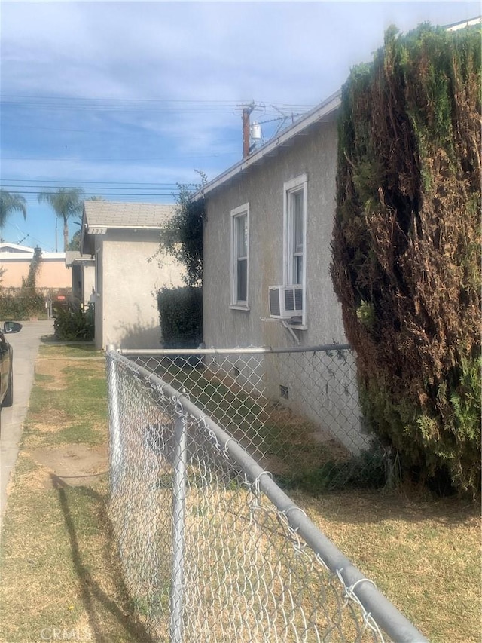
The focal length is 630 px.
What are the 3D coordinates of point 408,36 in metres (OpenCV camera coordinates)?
(1.01, -1.71, 3.77)

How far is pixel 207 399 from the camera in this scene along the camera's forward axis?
8750 millimetres

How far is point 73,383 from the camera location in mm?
11266

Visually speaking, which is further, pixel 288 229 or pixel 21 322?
pixel 21 322

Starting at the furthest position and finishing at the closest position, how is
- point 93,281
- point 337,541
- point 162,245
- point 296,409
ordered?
1. point 93,281
2. point 162,245
3. point 296,409
4. point 337,541

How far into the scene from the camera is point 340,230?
4.36m

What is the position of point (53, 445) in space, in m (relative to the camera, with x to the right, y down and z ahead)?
(-2.08, 1.36, 6.94)

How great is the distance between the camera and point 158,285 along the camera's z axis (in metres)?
16.4

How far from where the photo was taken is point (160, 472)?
3.56 metres

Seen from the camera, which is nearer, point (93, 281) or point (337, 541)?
point (337, 541)

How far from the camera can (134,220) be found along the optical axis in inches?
639

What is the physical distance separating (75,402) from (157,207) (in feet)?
31.3

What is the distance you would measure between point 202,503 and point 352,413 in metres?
3.32

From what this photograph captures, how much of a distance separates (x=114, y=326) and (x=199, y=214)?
497 cm

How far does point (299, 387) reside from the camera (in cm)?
765

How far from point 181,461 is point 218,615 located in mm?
652

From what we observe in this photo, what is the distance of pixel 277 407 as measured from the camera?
8.20 meters

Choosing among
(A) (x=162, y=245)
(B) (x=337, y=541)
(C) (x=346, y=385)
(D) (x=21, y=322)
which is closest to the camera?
(B) (x=337, y=541)

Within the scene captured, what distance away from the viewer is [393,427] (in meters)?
4.07

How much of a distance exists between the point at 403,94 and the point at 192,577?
2916 mm

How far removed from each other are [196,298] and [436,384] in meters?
9.98

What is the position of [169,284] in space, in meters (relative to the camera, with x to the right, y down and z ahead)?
(-1.85, -0.96, 16.33)
